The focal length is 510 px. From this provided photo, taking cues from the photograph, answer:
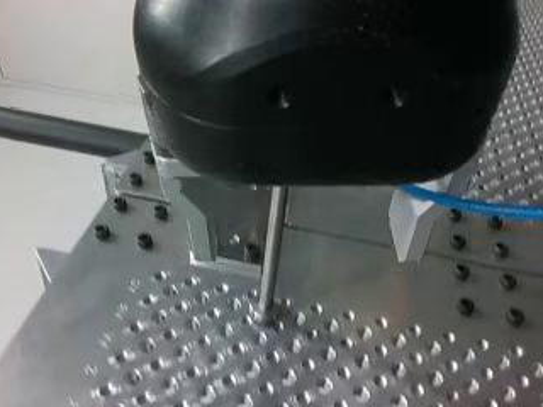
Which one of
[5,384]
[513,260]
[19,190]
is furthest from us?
[19,190]

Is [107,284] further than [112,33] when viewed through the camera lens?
No

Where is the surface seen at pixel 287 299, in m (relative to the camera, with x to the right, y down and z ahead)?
(0.010, 0.060, 0.318)

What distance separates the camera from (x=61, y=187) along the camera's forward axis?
4.750 feet

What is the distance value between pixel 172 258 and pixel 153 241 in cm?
2.0

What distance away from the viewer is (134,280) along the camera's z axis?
1.048 feet

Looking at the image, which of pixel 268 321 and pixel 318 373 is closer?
pixel 318 373

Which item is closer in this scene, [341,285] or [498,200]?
[341,285]

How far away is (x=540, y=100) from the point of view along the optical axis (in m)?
0.554

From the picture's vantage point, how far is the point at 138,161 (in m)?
0.410

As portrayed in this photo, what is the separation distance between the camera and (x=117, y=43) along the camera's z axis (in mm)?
1631

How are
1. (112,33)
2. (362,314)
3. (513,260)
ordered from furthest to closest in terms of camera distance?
1. (112,33)
2. (513,260)
3. (362,314)

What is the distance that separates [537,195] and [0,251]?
1.229 meters

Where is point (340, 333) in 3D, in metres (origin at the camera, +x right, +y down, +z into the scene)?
(0.041, 0.077, 0.303)

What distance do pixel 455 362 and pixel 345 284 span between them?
7.9 cm

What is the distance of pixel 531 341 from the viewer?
308 millimetres

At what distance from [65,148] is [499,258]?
1.281 ft

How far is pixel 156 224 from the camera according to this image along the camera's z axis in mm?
359

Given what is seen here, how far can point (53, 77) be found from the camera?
176.1cm

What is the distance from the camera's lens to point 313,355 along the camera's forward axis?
29.0 centimetres

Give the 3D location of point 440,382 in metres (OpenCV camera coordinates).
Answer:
(0.093, 0.099, 0.283)

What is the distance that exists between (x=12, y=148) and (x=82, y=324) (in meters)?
1.445

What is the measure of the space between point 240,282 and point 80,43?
155.7 centimetres
